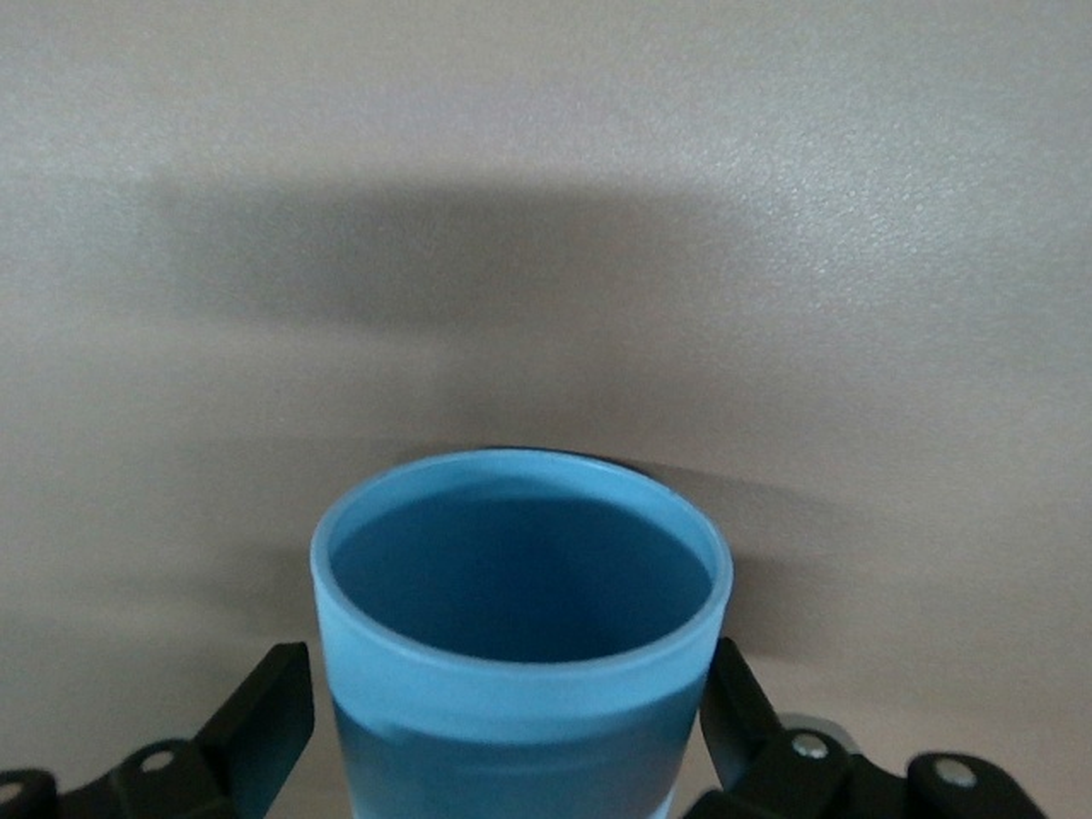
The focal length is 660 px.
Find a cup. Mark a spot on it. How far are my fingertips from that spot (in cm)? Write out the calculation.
Where the fingertips would meet: at (506, 652), depth ≈ 16.4 cm
Cup: at (521, 601), depth ≈ 17.3 cm
Forward = object depth - fingertip depth = 17.3 - 16.4 = 0.9 cm
Right of the fingertips ≈ 0.3 cm
Down from the fingertips ≈ -1.0 cm
Total distance = √(forward² + right² + down²) = √(0.9² + 0.3² + (-1.0)²) = 1.4 cm
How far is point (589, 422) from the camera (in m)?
0.160
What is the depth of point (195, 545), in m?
0.184
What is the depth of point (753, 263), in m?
0.146
